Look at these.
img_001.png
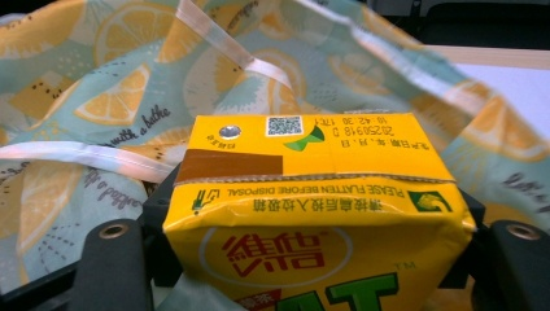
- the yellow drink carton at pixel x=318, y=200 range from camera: 60 millimeters
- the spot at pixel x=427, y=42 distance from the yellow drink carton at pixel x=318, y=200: 969 millimeters
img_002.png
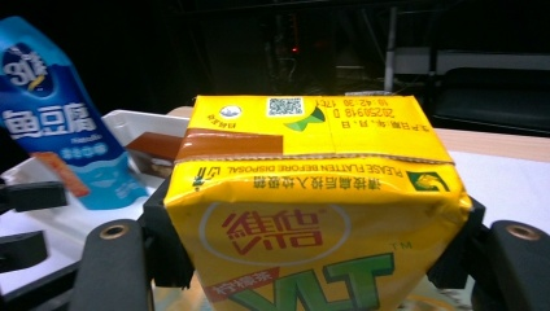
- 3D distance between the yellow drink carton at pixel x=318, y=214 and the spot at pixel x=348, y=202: 7 millimeters
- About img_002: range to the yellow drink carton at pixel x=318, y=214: 63 millimeters
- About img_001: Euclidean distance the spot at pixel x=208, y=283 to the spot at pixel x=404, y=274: 47 millimeters
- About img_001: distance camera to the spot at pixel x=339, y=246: 62 millimeters
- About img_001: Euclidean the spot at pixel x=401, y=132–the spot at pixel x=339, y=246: 37 millimeters
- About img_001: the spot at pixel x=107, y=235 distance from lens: 67 millimeters
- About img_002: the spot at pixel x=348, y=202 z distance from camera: 61 millimeters
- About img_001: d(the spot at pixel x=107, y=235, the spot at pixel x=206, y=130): 36 millimeters
